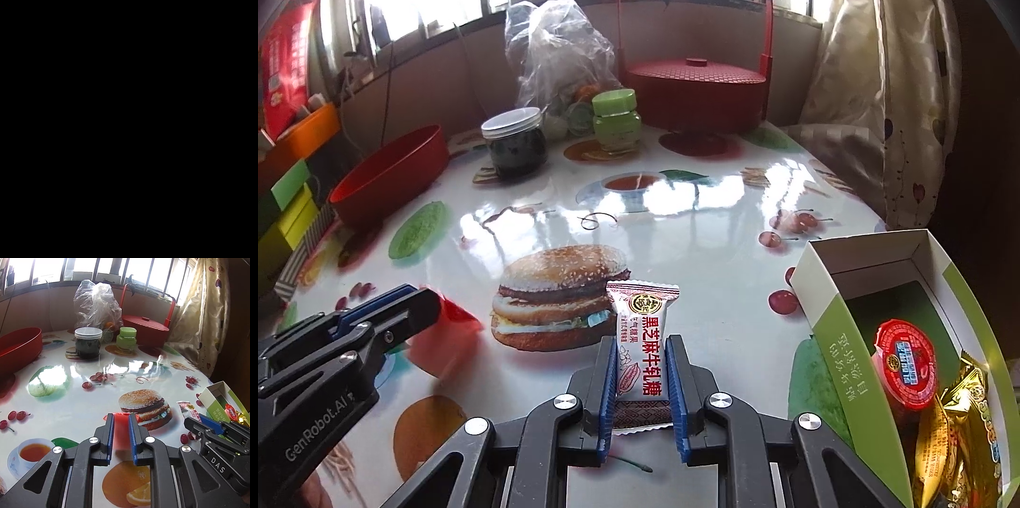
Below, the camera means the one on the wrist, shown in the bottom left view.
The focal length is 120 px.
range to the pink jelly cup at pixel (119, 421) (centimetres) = 12
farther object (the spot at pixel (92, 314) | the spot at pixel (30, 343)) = spot at pixel (92, 314)
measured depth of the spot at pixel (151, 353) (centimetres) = 37
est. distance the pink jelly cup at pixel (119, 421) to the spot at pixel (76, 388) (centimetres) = 12
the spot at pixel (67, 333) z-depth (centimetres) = 39
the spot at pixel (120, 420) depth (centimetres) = 12
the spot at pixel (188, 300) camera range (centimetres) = 57
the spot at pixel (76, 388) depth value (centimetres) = 20
